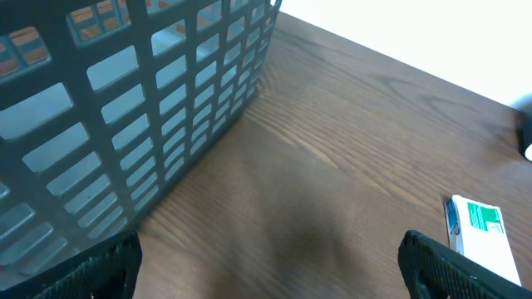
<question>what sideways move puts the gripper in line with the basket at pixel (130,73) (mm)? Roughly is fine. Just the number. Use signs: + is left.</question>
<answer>+67</answer>
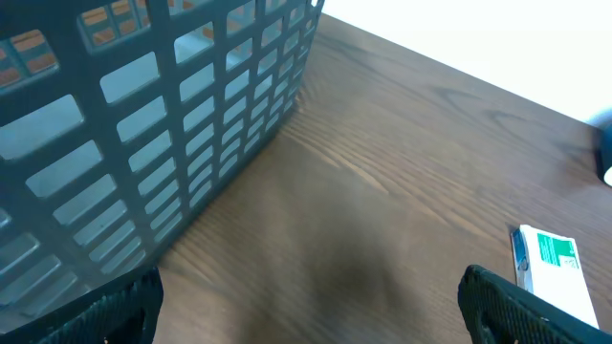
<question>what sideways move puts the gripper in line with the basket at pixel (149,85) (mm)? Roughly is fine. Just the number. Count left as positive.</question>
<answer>+67</answer>
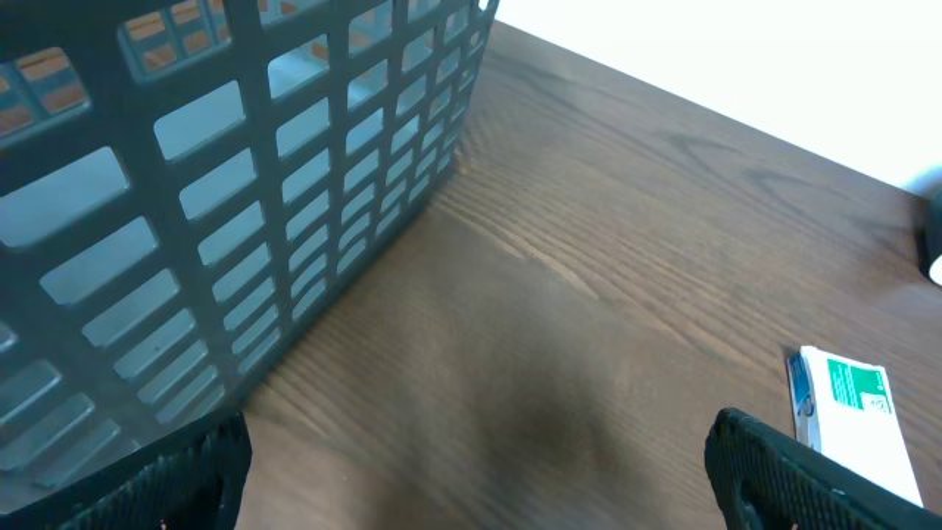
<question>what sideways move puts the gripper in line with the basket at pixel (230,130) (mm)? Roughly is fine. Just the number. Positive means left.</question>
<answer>+67</answer>
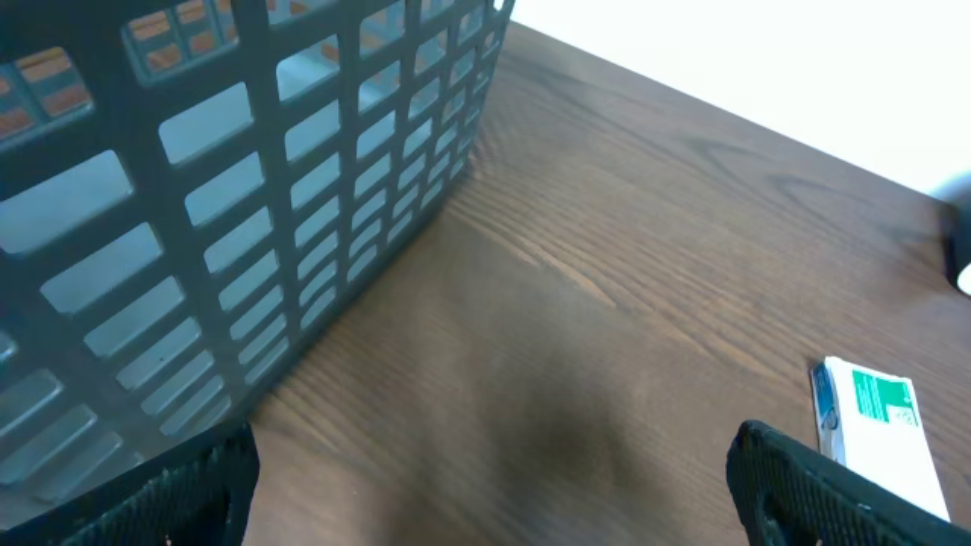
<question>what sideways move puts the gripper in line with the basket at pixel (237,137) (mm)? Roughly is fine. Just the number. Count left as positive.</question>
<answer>+67</answer>
